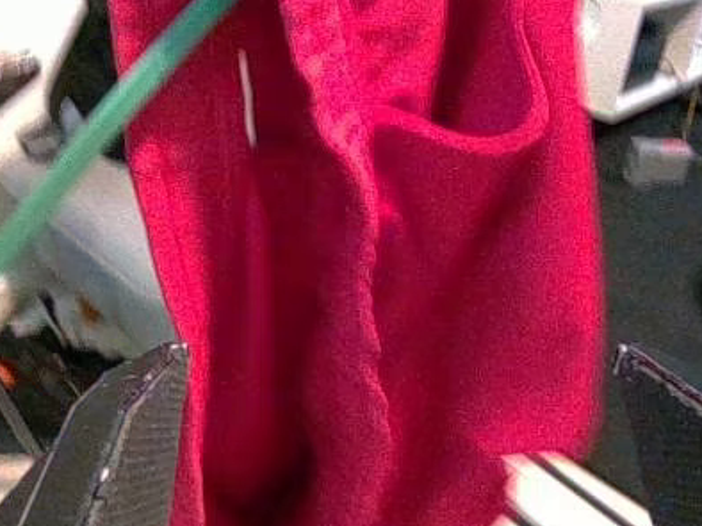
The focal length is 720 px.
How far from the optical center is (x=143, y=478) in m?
0.087

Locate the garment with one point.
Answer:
[366,211]

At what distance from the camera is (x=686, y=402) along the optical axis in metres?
0.092

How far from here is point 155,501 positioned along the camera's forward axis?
0.299ft

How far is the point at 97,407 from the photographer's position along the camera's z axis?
0.289 ft

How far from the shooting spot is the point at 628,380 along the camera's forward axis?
4.39 inches

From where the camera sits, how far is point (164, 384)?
97mm
